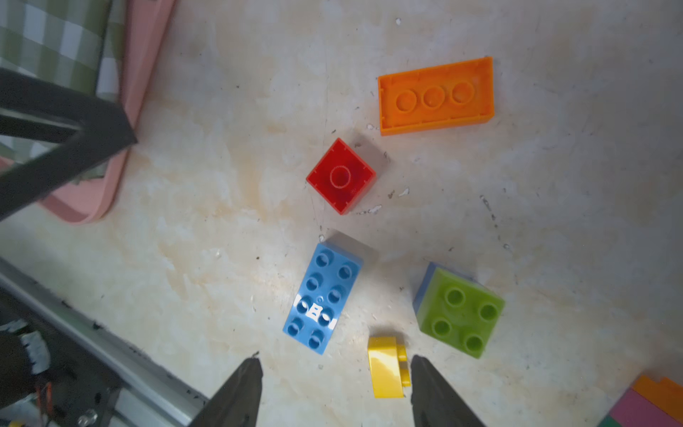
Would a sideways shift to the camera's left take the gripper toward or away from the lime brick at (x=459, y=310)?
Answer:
away from
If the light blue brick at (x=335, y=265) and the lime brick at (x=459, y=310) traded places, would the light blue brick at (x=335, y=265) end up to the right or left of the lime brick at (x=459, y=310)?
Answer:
right
